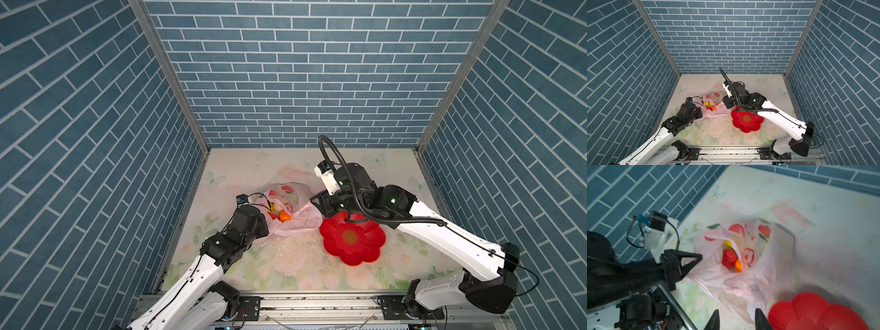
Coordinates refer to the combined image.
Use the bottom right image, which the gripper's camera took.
left-right and up-down from the gripper's centerline to the red flower-shaped dish @ [821, 318]: right by 0.236 m, down by 0.197 m
forward gripper travel left to the red flower-shaped dish @ [821, 318]: 0.123 m
